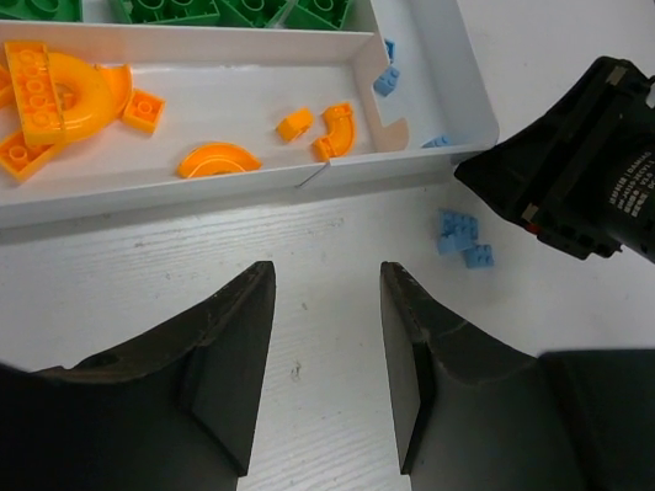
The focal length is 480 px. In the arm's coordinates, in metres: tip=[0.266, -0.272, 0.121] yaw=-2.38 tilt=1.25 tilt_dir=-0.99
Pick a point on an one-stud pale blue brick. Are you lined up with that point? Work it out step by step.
One-stud pale blue brick: at (479, 257)
Where the gripper would land if it went straight down: (232, 312)
Error right in the image ≈ 0.165 m
Error up in the image ≈ 0.046 m
Image right, in the arm's axes = (cos(yaw), sin(yaw)) = (cos(-2.38), sin(-2.38)) = (-0.724, -0.690)
Image up, in the arm's axes = (-sin(yaw), cos(yaw)) = (0.690, -0.724)
Move = error right * image right + error up * image up = 0.165 * (-0.724, -0.690) + 0.046 * (0.690, -0.724) = (-0.088, -0.147) m
Target = tip + move = (0.266, -0.272) + (-0.088, -0.147) = (0.178, -0.419) m
Length of the move = sqrt((-0.088)^2 + (-0.147)^2) = 0.171 m
Lined up (within 0.02 m)? 0.171 >= 0.02, so no
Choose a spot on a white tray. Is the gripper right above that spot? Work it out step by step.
White tray: at (228, 83)
Where the gripper would land if it went straight down: (232, 312)
Error right in the image ≈ -0.014 m
Error up in the image ≈ 0.128 m
Image right, in the arm's axes = (cos(yaw), sin(yaw)) = (cos(-2.38), sin(-2.38)) = (-0.724, -0.690)
Image up, in the arm's axes = (-sin(yaw), cos(yaw)) = (0.690, -0.724)
Move = error right * image right + error up * image up = -0.014 * (-0.724, -0.690) + 0.128 * (0.690, -0.724) = (0.098, -0.083) m
Target = tip + move = (0.266, -0.272) + (0.098, -0.083) = (0.364, -0.355) m
Length of the move = sqrt(0.098^2 + (-0.083)^2) = 0.128 m
Lined up (within 0.02 m)? 0.128 >= 0.02, so no
